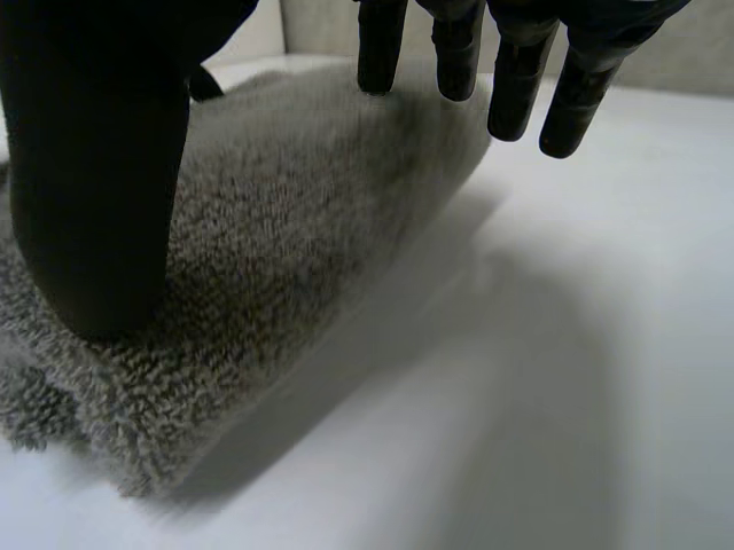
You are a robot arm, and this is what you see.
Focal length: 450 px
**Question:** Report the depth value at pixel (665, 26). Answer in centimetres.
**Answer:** 50.0

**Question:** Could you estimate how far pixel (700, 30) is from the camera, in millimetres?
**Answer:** 483

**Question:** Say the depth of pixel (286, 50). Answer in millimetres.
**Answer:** 867

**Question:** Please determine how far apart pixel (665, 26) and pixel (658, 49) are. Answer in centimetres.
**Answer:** 2.3

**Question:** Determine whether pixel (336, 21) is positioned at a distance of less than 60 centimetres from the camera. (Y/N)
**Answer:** N.

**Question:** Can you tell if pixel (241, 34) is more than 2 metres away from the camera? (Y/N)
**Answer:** N.

